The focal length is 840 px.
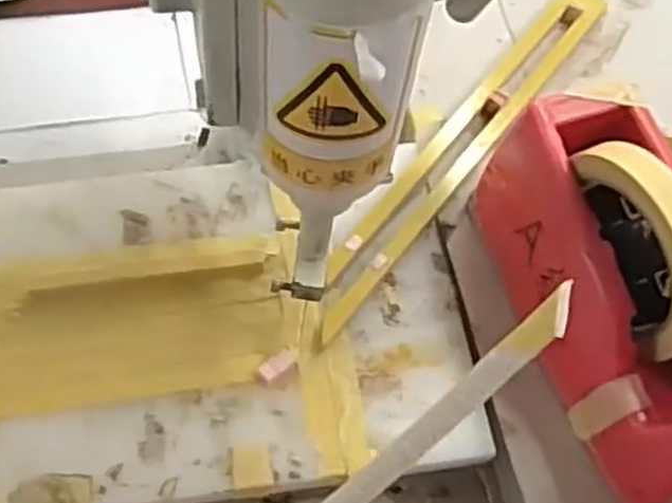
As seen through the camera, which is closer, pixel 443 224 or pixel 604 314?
pixel 604 314

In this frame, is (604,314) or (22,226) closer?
(604,314)

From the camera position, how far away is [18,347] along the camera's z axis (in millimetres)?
441

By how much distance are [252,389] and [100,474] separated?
9.0 cm

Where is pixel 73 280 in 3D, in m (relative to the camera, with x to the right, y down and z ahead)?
(-0.148, 0.016, 0.461)

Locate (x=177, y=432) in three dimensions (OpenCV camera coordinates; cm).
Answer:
(-8.3, 9.5, 42.7)

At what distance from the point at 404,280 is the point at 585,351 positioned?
0.107 meters

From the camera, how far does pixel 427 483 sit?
0.488 metres

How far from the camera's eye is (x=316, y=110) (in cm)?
29.2

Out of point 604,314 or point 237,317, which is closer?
point 604,314

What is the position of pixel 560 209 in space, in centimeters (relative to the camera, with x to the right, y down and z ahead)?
(10.8, -1.9, 42.2)

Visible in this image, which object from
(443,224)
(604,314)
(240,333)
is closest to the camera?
(604,314)

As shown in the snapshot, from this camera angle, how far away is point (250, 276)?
1.536ft

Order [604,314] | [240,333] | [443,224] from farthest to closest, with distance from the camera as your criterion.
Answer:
[443,224]
[240,333]
[604,314]

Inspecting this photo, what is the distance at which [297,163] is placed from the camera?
1.060ft

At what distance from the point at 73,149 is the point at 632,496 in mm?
416

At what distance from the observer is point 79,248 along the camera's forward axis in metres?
0.470

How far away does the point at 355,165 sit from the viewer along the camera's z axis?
324mm

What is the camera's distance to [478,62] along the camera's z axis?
566 millimetres

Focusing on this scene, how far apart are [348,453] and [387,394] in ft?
0.131

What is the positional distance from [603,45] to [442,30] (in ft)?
0.340

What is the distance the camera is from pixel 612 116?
0.429 m

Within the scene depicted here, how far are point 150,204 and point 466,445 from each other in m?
0.226
